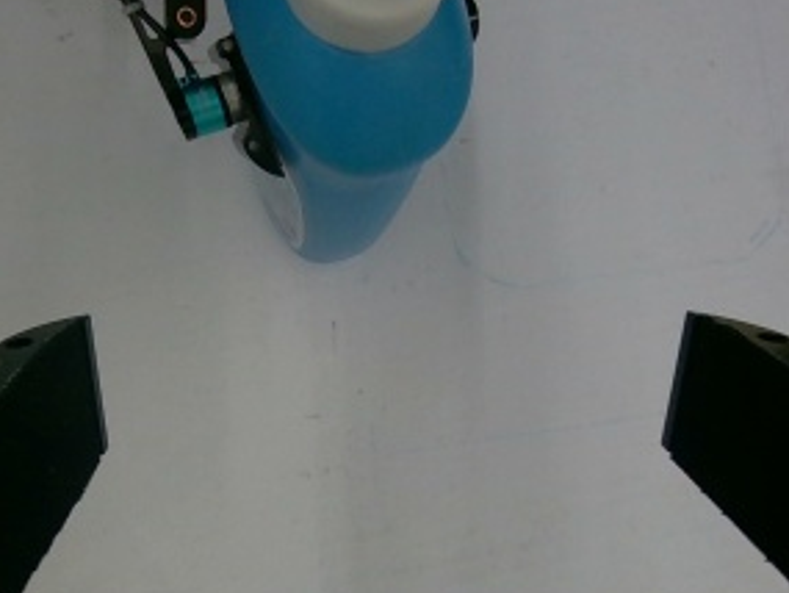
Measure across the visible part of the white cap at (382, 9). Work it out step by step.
Physical size: about 2.8 cm
Endpoints: (294, 9), (436, 9)
Size in pixels = 436 - 294 = 142 px
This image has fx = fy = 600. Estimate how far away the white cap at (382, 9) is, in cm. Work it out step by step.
Distance = focal length * physical size / size in pixels = 600 * 2.8 / 142 = 11.8 cm
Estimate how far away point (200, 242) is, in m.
0.289
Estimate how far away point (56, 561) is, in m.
0.273
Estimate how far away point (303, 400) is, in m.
0.286
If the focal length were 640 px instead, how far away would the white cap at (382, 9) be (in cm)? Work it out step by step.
Distance = focal length * physical size / size in pixels = 640 * 2.8 / 142 = 12.6 cm
